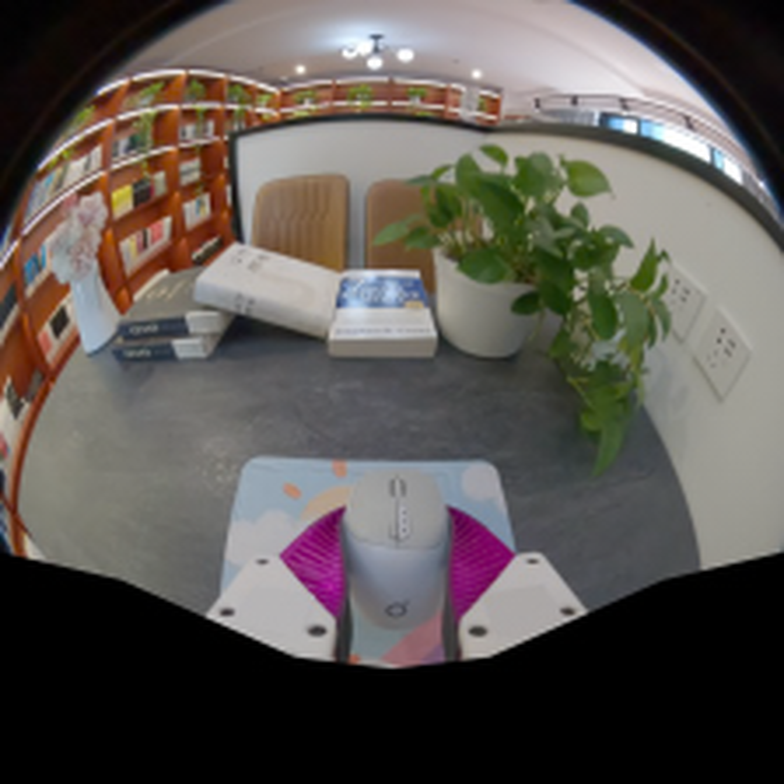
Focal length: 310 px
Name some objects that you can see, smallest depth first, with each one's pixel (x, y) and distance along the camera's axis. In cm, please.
potted green plant: [516, 243], 24.6 cm
light blue mouse pad: [274, 498], 25.6 cm
white vase: [481, 320], 36.6 cm
book: [166, 309], 37.0 cm
book: [155, 348], 37.0 cm
book: [288, 292], 39.9 cm
book: [379, 313], 42.2 cm
brown chair: [390, 201], 82.3 cm
brown chair: [299, 218], 107.0 cm

